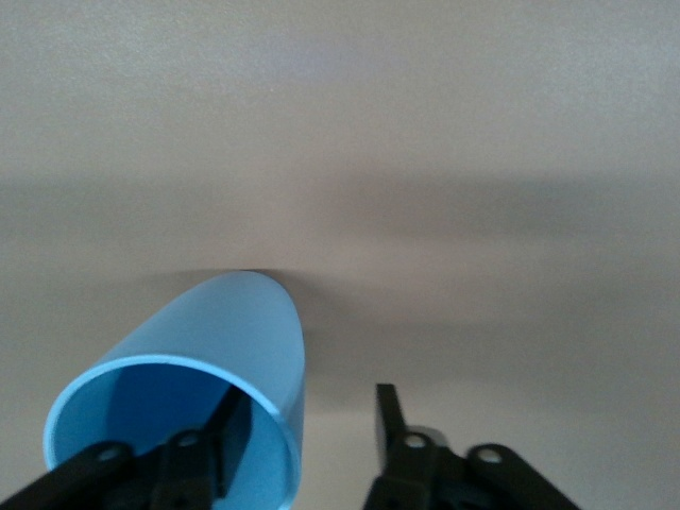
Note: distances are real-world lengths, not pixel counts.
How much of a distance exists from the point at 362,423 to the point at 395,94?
7.38 inches

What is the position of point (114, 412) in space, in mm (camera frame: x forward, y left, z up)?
(156, 87, -60)

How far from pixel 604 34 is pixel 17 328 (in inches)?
13.22

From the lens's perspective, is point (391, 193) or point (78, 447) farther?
point (391, 193)

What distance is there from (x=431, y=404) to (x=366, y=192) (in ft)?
0.438

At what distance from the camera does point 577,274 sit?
0.719ft

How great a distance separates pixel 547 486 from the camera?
0.096 m

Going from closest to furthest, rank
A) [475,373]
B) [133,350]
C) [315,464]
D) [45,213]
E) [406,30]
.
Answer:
[133,350] → [406,30] → [45,213] → [475,373] → [315,464]

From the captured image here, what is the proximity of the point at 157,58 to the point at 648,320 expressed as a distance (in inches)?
11.34

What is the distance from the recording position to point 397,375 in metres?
0.239

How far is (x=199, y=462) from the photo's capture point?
10.5 centimetres

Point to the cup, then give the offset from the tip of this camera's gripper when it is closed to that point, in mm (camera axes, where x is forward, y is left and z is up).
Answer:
[198,409], offset (30, 58, -13)

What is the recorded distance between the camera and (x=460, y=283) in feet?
0.724

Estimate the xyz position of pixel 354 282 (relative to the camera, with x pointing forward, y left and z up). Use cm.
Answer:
(22.1, -0.6, -1.4)

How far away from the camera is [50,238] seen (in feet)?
0.700

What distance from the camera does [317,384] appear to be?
24.1cm

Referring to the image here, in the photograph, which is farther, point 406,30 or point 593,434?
point 593,434

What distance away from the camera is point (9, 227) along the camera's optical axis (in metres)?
0.211
